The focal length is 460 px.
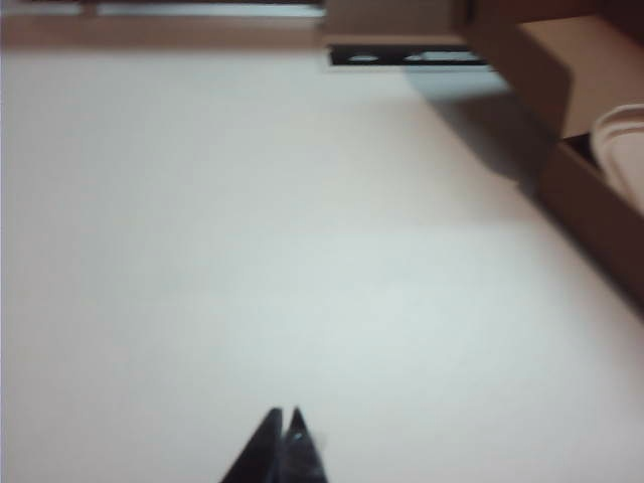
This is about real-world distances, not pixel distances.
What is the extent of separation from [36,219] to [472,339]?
355mm

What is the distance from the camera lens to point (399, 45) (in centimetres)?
62.3

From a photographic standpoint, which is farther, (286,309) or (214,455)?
(286,309)

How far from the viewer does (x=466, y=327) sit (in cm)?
32.6

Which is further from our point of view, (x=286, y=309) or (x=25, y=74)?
(x=25, y=74)

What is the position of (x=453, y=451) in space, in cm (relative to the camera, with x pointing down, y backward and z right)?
(12.2, -26.8, 7.2)

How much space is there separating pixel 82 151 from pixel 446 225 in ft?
1.138

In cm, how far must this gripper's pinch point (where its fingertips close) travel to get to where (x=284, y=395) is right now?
20.0

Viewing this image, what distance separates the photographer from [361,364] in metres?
0.303

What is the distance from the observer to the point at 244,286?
0.341m

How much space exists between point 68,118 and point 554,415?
1.662 ft

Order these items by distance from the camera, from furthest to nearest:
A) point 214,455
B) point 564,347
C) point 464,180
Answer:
point 464,180
point 564,347
point 214,455

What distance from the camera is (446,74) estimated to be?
0.575 metres

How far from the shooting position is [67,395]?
27.9cm

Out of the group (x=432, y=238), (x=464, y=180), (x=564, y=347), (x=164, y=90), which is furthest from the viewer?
(x=164, y=90)

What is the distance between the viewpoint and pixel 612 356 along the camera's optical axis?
0.317 meters

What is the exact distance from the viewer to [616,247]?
352 millimetres

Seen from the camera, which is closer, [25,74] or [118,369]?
[118,369]

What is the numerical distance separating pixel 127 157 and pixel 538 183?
382 mm

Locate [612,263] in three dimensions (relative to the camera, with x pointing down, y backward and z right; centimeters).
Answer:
(1.6, -35.8, 22.0)

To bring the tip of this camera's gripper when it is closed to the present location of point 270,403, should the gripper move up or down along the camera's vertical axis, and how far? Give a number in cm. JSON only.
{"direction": "down", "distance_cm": 6.1}

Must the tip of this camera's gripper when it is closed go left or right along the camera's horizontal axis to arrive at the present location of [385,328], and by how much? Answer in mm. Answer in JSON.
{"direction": "right", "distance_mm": 48}

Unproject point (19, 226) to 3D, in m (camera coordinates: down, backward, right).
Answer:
(-0.013, -0.369, -0.250)

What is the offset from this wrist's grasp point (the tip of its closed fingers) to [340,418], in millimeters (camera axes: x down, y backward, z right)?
(69, -183, 15)

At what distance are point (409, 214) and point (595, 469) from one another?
224 millimetres

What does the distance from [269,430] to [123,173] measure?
0.389 metres

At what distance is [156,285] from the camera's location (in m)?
0.337
